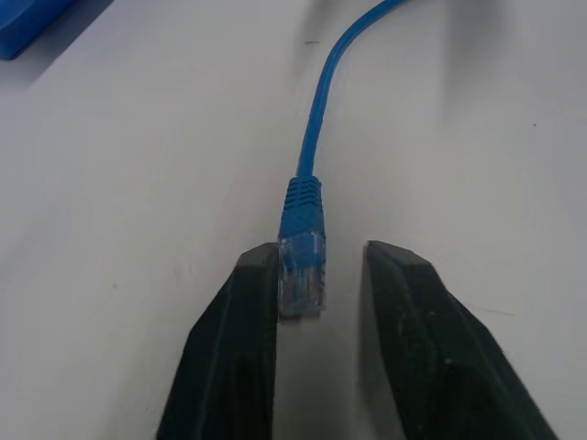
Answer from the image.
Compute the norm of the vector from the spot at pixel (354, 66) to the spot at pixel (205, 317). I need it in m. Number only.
0.112
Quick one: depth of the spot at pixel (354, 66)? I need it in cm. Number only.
13.8
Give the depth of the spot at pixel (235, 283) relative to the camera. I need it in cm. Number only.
7.3
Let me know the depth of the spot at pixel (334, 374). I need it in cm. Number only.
8.5
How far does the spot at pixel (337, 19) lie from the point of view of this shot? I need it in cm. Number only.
15.7
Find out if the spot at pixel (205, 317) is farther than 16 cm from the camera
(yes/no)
No.
